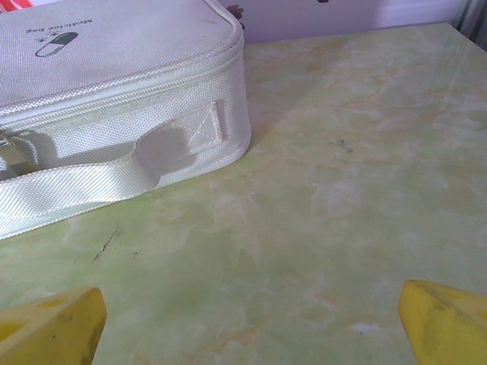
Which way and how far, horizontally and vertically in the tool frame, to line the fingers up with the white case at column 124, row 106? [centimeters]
left: 7.2, then up: 4.1
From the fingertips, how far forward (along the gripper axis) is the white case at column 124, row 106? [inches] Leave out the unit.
4.1
